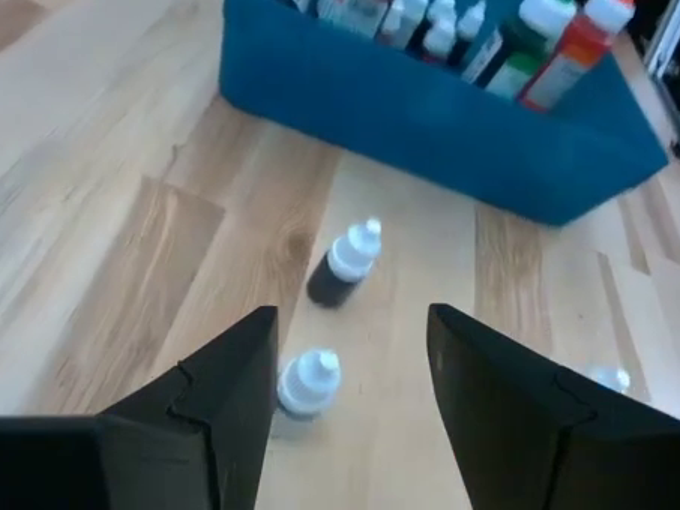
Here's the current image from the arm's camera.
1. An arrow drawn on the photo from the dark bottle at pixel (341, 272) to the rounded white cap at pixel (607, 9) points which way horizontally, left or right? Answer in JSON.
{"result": "right"}
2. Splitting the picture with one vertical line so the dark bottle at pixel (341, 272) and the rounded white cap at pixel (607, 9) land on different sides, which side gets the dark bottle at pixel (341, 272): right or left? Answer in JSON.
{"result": "left"}
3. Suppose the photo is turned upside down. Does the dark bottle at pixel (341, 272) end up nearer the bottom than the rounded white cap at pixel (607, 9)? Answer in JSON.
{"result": "no"}
